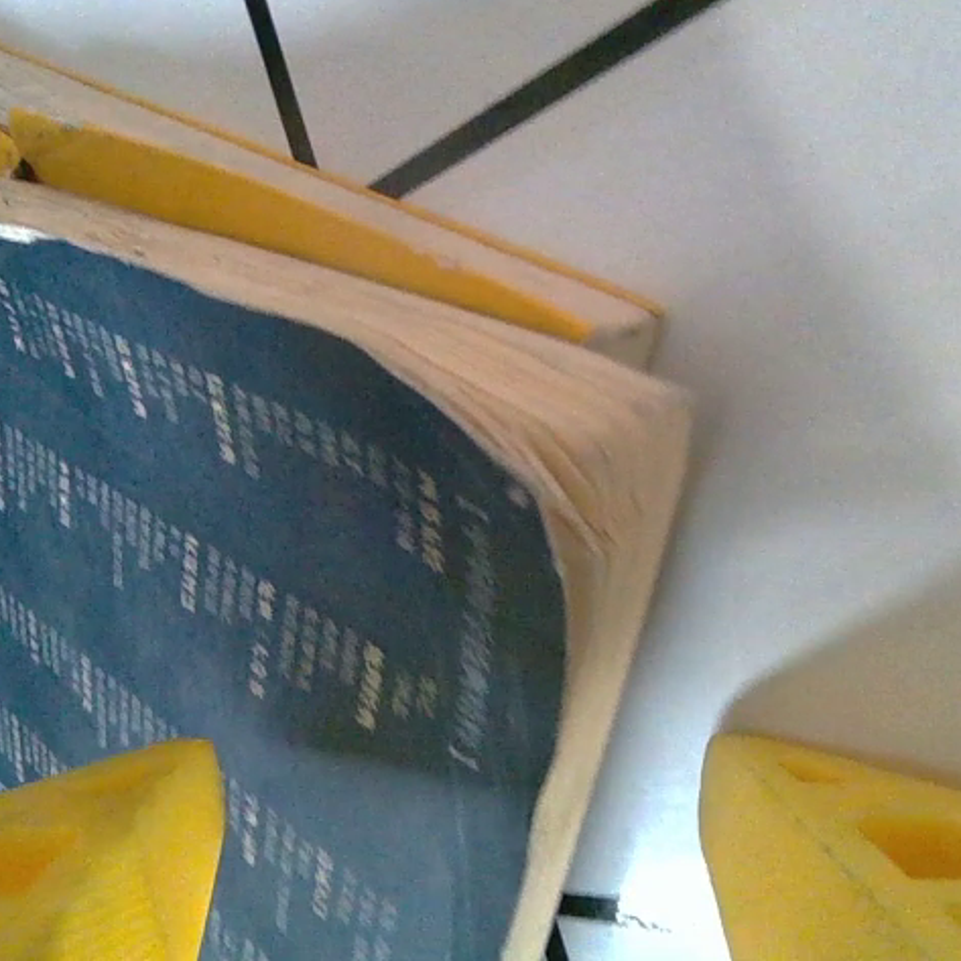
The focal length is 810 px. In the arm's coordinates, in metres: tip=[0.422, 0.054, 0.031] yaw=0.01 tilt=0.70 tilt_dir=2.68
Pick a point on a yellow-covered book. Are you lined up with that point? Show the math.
Yellow-covered book: pixel (299, 189)
Going straight down, the gripper lands at: (458, 778)
Gap right in the picture ~ -0.028 m
Gap up in the picture ~ 0.070 m
Picture right, in the arm's axes = (cos(yaw), sin(yaw)) = (cos(0.01), sin(0.01)) = (1.000, 0.010)
Picture up, in the arm's axes = (-sin(yaw), cos(yaw)) = (-0.010, 1.000)
Move = gap right * picture right + gap up * picture up = -0.028 * (1.000, 0.010) + 0.070 * (-0.010, 1.000) = (-0.029, 0.070) m
New position = tip + move = (0.422, 0.054) + (-0.029, 0.070) = (0.393, 0.124) m
Length of the move = sqrt((-0.029)**2 + 0.070**2) = 0.076 m
Lined up (within 0.02 m)? 0.076 >= 0.02, so no
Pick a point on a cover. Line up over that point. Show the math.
Cover: pixel (198, 535)
Going straight down, the gripper lands at: (458, 778)
Gap right in the picture ~ -0.033 m
Gap up in the picture ~ 0.027 m
Picture right, in the arm's axes = (cos(yaw), sin(yaw)) = (cos(0.01), sin(0.01)) = (1.000, 0.010)
Picture up, in the arm's axes = (-sin(yaw), cos(yaw)) = (-0.010, 1.000)
Move = gap right * picture right + gap up * picture up = -0.033 * (1.000, 0.010) + 0.027 * (-0.010, 1.000) = (-0.033, 0.027) m
New position = tip + move = (0.422, 0.054) + (-0.033, 0.027) = (0.389, 0.081) m
Length of the move = sqrt((-0.033)**2 + 0.027**2) = 0.043 m
Lined up to begin with (within 0.02 m)? 0.043 >= 0.02, so no
